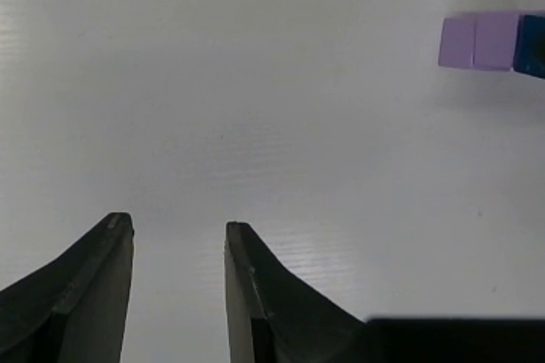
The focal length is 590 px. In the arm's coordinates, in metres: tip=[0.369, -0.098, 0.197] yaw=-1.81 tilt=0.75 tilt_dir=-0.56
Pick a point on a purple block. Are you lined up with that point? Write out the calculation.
Purple block: at (458, 36)
Spot straight below the gripper: (94, 135)
Offset right in the picture ≈ 0.215 m
Offset up in the picture ≈ 0.056 m
Picture right, in the arm's axes = (cos(yaw), sin(yaw)) = (cos(-1.81), sin(-1.81)) = (-0.237, -0.972)
Picture up, in the arm's axes = (-sin(yaw), cos(yaw)) = (0.972, -0.237)
Move = offset right × picture right + offset up × picture up = 0.215 × (-0.237, -0.972) + 0.056 × (0.972, -0.237) = (0.003, -0.222) m
Target = tip + move = (0.369, -0.098) + (0.003, -0.222) = (0.372, -0.320) m
Distance to move = √(0.003² + (-0.222)²) = 0.222 m
Lined up (within 0.02 m)? 0.222 ≥ 0.02, so no
